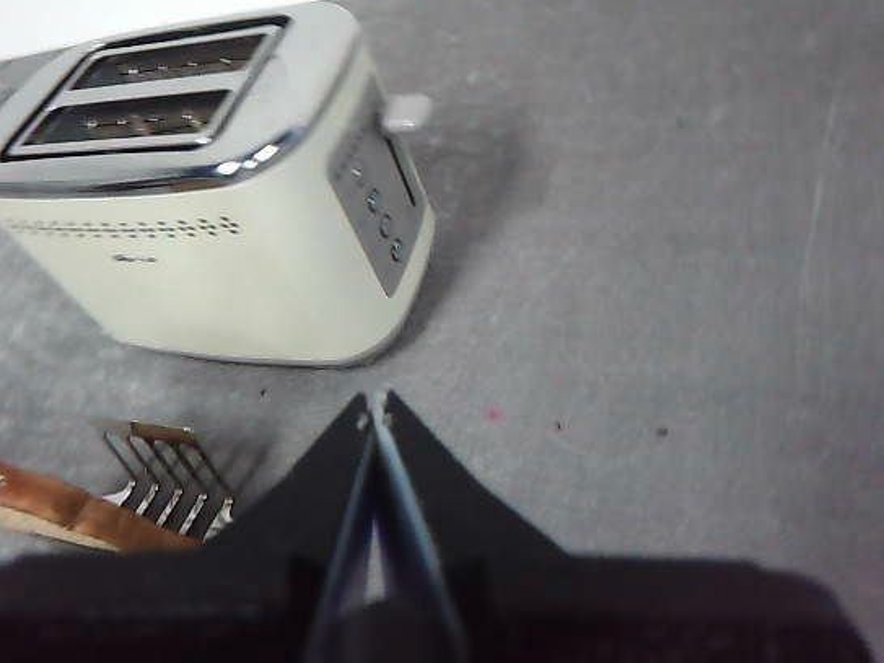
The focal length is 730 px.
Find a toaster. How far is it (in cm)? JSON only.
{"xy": [209, 199], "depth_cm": 36.0}
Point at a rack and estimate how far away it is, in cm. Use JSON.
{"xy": [166, 479], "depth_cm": 46.4}
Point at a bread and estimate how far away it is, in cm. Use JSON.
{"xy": [20, 500], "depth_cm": 32.1}
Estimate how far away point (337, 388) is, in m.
0.470
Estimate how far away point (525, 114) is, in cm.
59.0
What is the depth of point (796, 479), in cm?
34.5
